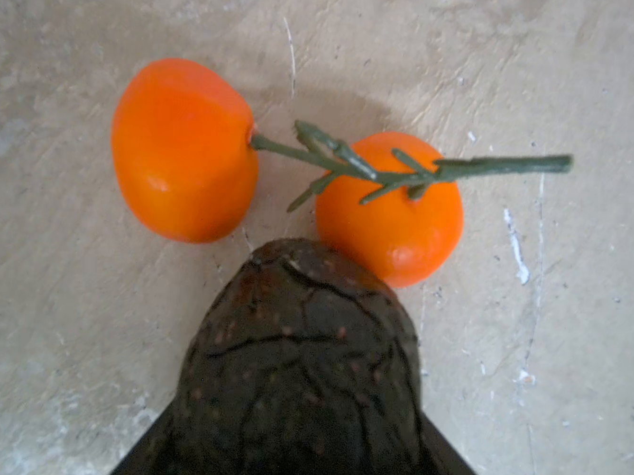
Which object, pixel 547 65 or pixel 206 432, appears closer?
pixel 206 432

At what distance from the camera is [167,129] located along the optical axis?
6.7cm

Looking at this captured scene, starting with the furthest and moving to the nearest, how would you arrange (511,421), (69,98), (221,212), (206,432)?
(511,421) > (69,98) > (221,212) > (206,432)

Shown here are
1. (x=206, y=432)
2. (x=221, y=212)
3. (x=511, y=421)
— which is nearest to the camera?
(x=206, y=432)

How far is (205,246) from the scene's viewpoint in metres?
0.105

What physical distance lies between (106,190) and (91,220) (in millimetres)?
11

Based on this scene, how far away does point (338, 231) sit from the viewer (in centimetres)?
9.0

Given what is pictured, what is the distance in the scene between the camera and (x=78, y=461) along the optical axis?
96 mm

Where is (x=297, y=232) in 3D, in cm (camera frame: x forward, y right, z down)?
(11.0, -0.7, -0.2)

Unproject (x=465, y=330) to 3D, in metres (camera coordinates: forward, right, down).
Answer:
(0.119, 0.053, 0.031)

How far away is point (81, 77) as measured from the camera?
101mm

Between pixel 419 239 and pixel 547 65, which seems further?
pixel 547 65

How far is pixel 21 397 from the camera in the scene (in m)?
0.094

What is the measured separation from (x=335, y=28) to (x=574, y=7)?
9.6 cm

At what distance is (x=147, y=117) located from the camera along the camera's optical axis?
6.6 centimetres

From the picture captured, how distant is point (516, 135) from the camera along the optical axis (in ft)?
0.414

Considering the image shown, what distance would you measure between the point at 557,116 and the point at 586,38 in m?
0.033

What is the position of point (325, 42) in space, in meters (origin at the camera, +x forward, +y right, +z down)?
(0.116, 0.003, -0.066)

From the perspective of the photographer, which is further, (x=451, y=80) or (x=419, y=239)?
(x=451, y=80)

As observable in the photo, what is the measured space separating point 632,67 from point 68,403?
236mm

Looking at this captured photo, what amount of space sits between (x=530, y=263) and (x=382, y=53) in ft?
0.298

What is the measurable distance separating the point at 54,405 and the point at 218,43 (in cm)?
12.4

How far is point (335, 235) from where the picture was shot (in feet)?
0.298
